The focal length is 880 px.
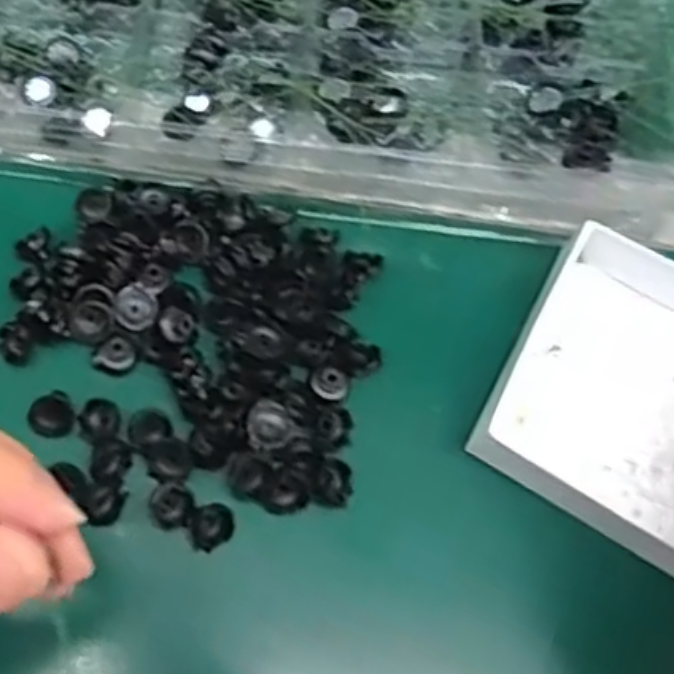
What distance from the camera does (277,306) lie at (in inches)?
13.22

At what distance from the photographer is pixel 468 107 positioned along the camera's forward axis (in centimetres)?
38.0

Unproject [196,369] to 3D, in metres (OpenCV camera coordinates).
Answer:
(-0.053, 0.011, 0.325)

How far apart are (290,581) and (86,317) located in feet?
0.672

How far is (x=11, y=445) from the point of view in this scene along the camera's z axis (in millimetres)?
177

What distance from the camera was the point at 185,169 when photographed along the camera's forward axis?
1.180 ft

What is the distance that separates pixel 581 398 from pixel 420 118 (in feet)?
0.413

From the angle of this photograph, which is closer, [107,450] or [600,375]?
[107,450]

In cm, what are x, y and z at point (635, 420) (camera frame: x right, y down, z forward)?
(10.4, 2.8, 35.7)

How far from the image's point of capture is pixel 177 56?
1.186ft

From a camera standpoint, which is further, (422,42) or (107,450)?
(422,42)

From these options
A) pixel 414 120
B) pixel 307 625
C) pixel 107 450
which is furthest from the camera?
pixel 307 625

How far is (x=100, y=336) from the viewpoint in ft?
1.071

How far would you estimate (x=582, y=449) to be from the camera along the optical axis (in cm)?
34.9

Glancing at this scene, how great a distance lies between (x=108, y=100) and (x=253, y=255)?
3.57 inches

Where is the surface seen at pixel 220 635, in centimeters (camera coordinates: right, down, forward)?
(-6.4, 15.2, 47.9)

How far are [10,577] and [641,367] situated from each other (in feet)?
0.889

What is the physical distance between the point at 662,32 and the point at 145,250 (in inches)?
9.37

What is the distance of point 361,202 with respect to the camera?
1.228 feet

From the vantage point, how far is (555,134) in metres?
0.382

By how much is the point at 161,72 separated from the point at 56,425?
0.154m

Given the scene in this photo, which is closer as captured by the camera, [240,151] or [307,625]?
[240,151]

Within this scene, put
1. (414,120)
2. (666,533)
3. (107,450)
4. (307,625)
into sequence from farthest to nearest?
(307,625) → (414,120) → (666,533) → (107,450)
